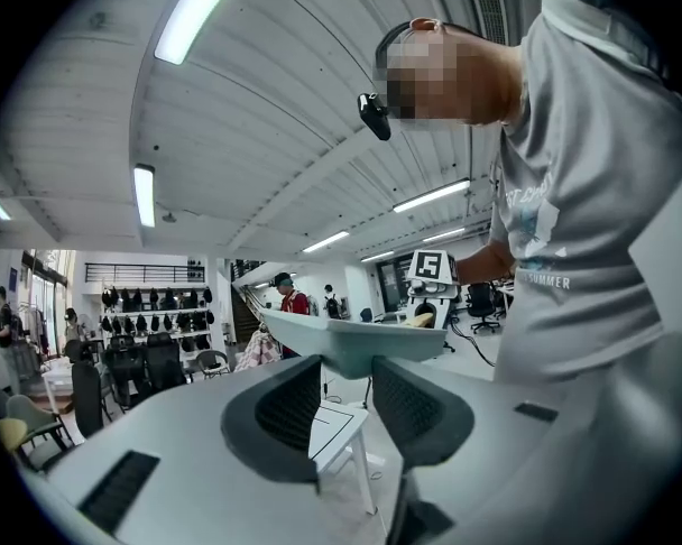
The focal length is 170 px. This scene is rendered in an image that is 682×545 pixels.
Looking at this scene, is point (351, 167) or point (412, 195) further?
point (412, 195)

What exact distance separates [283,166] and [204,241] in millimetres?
2734

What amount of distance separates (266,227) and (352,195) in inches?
71.56

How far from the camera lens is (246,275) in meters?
5.464

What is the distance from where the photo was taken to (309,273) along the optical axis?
5.584 metres

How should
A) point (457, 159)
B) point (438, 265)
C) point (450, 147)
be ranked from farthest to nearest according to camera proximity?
point (457, 159), point (450, 147), point (438, 265)

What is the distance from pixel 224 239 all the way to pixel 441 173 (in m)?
4.410

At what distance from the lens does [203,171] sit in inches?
59.81

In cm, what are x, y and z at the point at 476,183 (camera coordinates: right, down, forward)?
(244.9, -165.7, 239.4)

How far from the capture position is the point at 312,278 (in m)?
5.545

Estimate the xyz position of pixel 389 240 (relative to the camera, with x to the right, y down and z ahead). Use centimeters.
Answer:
(161.0, -106.8, 544.3)

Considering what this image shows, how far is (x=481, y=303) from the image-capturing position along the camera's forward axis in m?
3.207

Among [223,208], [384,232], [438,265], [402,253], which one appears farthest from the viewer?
[402,253]

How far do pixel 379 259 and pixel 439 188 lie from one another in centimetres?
372.7

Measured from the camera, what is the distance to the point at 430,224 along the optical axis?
454.2cm

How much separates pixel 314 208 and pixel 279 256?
229.6cm

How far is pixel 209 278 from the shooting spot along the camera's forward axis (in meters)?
3.157

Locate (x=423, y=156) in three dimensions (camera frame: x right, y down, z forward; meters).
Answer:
(1.109, -1.598, 1.921)

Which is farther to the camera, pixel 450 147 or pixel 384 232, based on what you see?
pixel 384 232

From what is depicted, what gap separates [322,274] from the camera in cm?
559.0

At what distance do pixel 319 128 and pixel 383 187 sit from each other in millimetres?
1517

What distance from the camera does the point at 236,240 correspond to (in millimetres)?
3339
